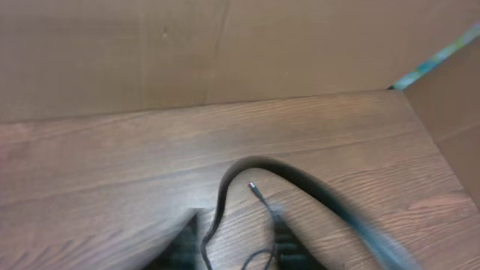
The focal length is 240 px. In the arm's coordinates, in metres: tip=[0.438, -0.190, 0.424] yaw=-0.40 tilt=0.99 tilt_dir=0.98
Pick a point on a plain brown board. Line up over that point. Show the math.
Plain brown board: at (106, 56)
Spot straight below the gripper: (173, 259)
Error right in the picture ≈ -0.165 m
Error up in the picture ≈ 0.304 m
Picture right, in the arm's axes = (cos(yaw), sin(yaw)) = (cos(-0.40), sin(-0.40)) = (0.921, -0.389)
Picture up, in the arm's axes = (-sin(yaw), cos(yaw)) = (0.389, 0.921)
Move = error right × picture right + error up × picture up = -0.165 × (0.921, -0.389) + 0.304 × (0.389, 0.921) = (-0.034, 0.344) m
New position = tip + move = (0.438, -0.190) + (-0.034, 0.344) = (0.404, 0.154) m
Distance to move = √((-0.034)² + 0.344²) = 0.346 m
Lined up before moving (within 0.02 m)? 0.346 ≥ 0.02, so no
